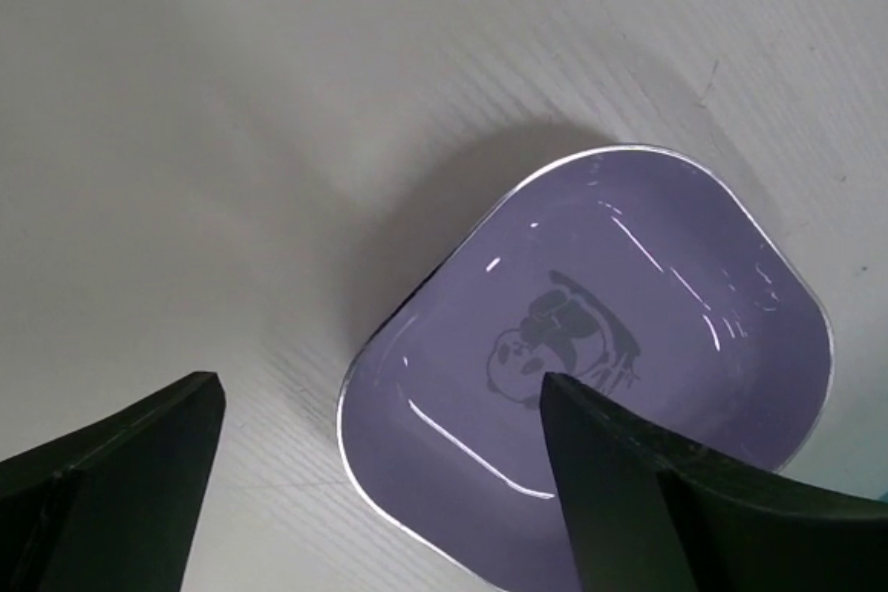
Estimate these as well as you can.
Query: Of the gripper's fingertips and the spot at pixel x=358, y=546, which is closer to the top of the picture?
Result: the gripper's fingertips
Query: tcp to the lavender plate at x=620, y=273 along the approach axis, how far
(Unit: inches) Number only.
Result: 2.3
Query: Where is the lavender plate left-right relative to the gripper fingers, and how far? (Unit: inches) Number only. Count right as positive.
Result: +3.2
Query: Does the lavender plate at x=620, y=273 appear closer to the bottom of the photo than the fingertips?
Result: no
